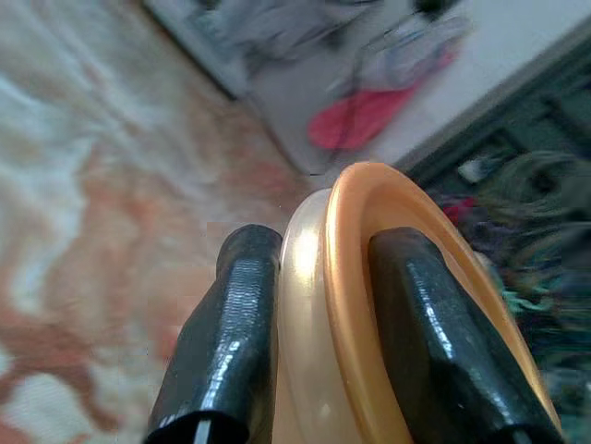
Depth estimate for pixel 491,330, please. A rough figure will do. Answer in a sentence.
Relative to the camera, pixel 491,330 sits at a depth of 63 mm.
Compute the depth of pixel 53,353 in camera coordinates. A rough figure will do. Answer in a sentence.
Pixel 53,353 has a depth from the camera of 147 mm.
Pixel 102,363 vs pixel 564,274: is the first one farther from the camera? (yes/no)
no
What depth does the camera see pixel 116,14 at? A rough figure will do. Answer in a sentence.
Measured from the camera, pixel 116,14 is 439 mm away.
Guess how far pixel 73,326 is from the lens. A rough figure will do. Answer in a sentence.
Pixel 73,326 appears at a camera distance of 161 mm.
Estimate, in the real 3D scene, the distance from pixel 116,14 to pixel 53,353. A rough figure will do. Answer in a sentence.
A string stretched from pixel 116,14 to pixel 53,353 would measure 434 mm.
